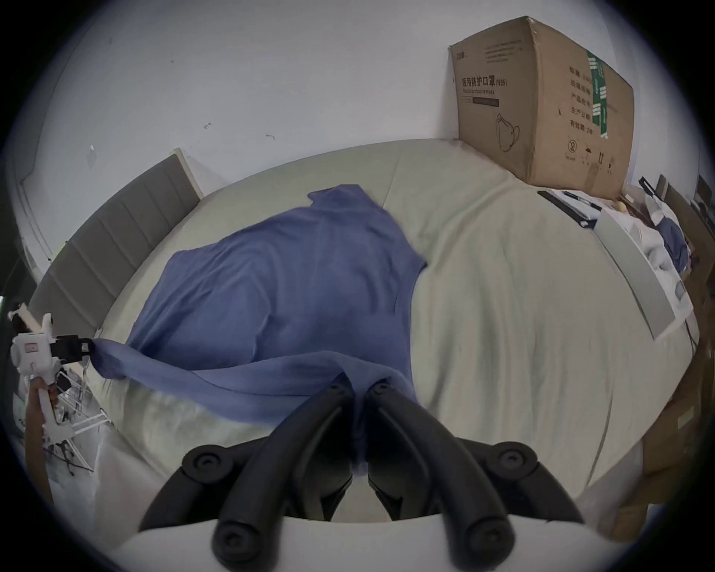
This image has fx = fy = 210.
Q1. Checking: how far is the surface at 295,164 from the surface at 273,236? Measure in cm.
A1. 65.5 cm

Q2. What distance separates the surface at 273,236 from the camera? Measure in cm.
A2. 37.4 cm

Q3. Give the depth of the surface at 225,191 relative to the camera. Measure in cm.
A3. 87.4 cm

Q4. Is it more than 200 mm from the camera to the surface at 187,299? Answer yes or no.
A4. yes

